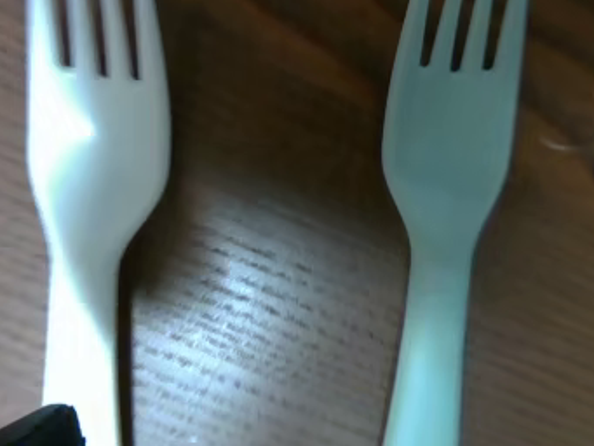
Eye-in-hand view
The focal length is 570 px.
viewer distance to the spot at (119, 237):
124 millimetres
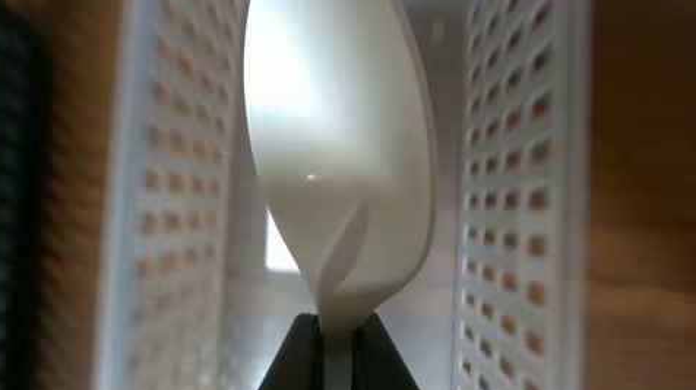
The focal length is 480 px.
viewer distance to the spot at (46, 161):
215 millimetres
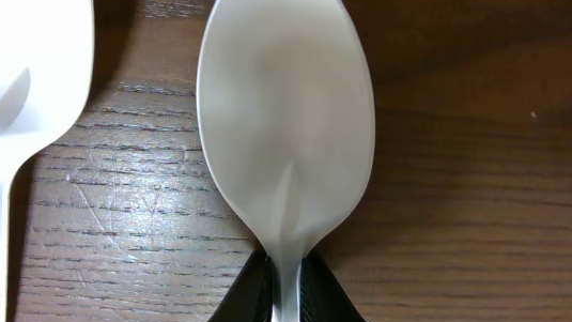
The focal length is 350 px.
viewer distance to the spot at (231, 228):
93 millimetres
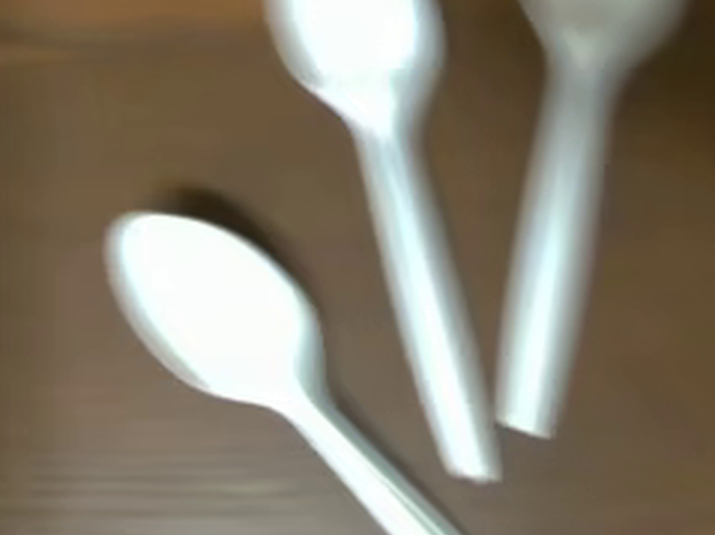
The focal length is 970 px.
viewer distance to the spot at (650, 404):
267 millimetres
